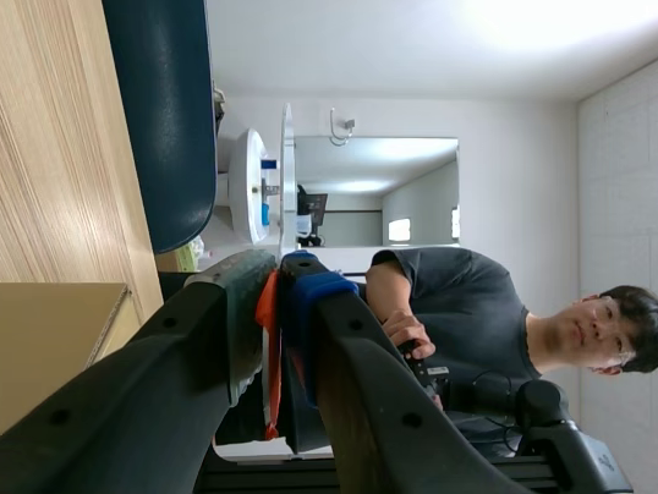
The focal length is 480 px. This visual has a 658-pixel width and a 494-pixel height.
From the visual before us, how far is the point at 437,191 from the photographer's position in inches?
112.75

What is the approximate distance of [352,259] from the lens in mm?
2719

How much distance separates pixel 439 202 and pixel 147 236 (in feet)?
8.051

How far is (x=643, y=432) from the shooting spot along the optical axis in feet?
7.183

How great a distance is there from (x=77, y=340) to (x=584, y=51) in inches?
94.40

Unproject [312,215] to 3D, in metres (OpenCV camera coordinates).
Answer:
(-0.101, -0.189, 2.926)

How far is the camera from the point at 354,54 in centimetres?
212.4

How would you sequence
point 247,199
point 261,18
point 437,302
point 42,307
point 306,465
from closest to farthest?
point 42,307, point 306,465, point 437,302, point 261,18, point 247,199

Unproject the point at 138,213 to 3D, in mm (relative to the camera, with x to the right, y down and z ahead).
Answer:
(-207, -37, 517)

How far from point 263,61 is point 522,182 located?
152.4 cm

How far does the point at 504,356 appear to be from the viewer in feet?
3.651

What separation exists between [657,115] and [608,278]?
2.632 ft

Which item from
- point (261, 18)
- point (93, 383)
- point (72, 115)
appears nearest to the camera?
point (93, 383)

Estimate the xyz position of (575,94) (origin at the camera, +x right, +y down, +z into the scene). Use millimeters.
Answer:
(1312, -812, 2558)

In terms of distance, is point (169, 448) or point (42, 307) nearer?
point (169, 448)

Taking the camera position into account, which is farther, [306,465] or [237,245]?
[237,245]

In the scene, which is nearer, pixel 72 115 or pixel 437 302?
pixel 72 115

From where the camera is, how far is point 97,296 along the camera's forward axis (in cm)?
18.1

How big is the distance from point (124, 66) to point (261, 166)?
2057mm

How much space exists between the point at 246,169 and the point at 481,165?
4.212 feet

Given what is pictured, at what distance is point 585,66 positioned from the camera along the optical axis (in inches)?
87.11

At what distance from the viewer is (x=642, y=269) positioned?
2.197 meters

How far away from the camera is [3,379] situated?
0.480 feet
